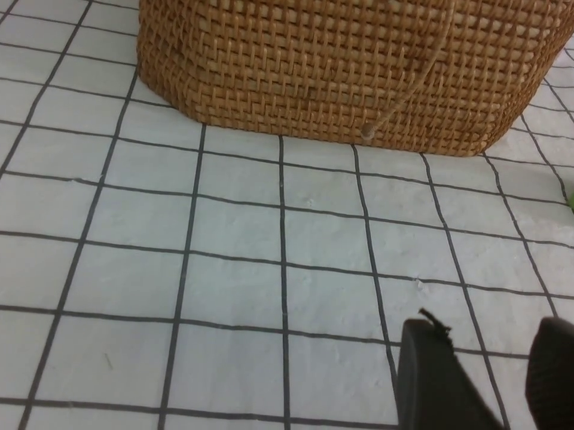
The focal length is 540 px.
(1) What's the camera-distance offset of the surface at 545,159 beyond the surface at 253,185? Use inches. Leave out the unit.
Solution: 3.3
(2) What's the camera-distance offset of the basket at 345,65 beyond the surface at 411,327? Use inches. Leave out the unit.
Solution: 7.9
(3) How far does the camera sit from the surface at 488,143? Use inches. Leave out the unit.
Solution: 14.4
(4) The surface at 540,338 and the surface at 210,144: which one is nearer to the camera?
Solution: surface at 540,338
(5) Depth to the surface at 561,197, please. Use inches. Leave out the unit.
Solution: 14.0
